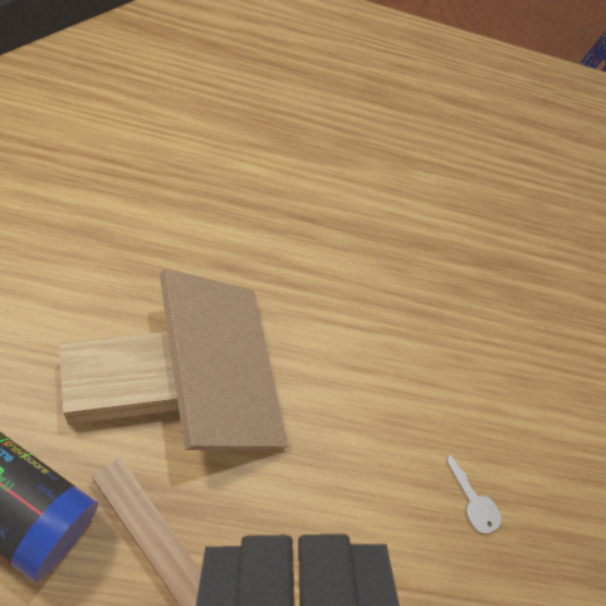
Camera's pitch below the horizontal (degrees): 57°
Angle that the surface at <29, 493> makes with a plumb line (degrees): 74°
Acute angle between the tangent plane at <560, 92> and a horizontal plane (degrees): 0°
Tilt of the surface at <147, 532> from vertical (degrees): 90°
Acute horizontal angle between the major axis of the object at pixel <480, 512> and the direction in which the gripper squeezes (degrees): 65°
